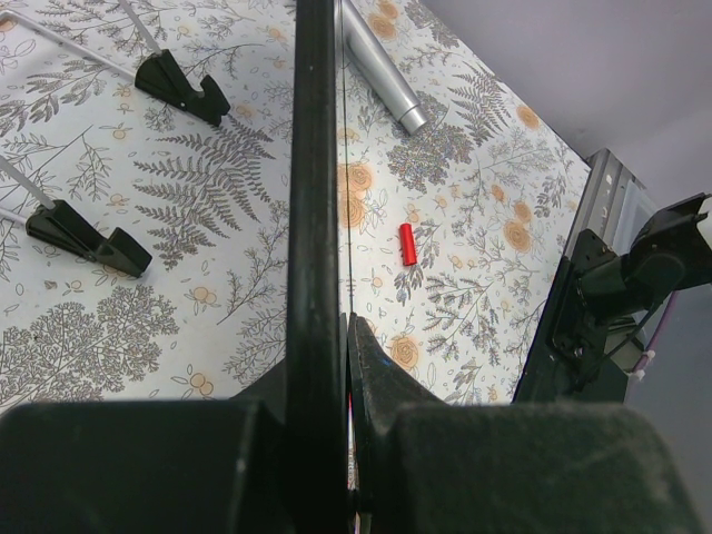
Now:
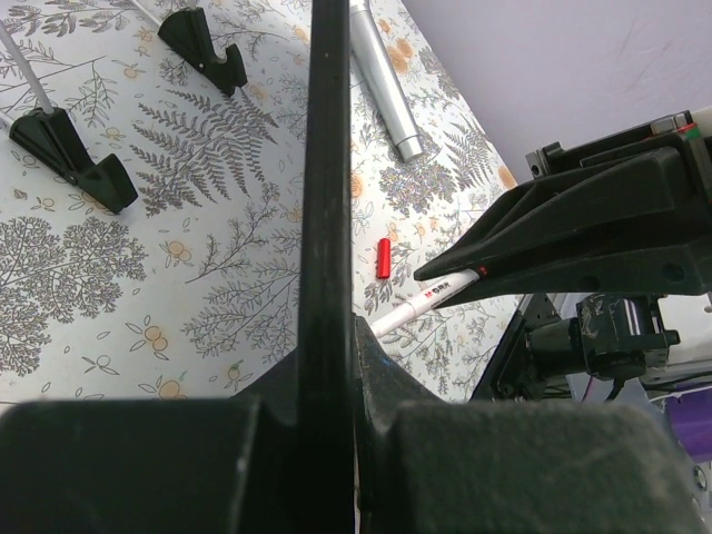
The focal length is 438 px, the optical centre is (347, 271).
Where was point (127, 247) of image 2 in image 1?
[155, 306]
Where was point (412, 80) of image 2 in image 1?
[403, 42]
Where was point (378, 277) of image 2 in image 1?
[406, 265]
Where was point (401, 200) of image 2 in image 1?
[415, 177]
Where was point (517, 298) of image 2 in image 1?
[561, 244]
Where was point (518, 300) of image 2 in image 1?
[563, 246]
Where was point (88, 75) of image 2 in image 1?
[81, 149]
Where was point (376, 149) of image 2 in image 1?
[378, 131]
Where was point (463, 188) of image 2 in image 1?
[480, 143]
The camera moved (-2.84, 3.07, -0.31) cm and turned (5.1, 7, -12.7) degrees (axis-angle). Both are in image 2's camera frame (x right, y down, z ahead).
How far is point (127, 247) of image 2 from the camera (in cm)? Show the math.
In image 1: (155, 306)
Lens distortion: small
With the camera's turn undone = (155, 306) rotated by (-5.1, -7, 12.7) degrees = (78, 296)
Disparity in x = 78 − 127 = -49 px
Pixels from centre = 78 − 347 = -269 px
Depth = (focal length × move right − pixels from centre × move ahead) ÷ disparity = (438 × (-2.84) − (-269) × (-0.31)) ÷ (-49) = (-1243.92 − 83.39) ÷ (-49) = -1327.31 ÷ (-49) = 27.1 cm
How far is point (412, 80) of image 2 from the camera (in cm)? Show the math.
In image 1: (403, 42)
Lens distortion: small
With the camera's turn undone = (403, 42) rotated by (-5.1, -7, 12.7) degrees = (391, 103)
Disparity in y = 103 − 80 = 23 px
Pixels from centre = 103 − 271 = -168 px
Depth = (focal length × move down − pixels from centre × move ahead) ÷ disparity = (438 × 3.07 − (-168) × (-0.31)) ÷ 23 = (1344.66 − 52.08) ÷ 23 = 1292.58 ÷ 23 = 56.2 cm
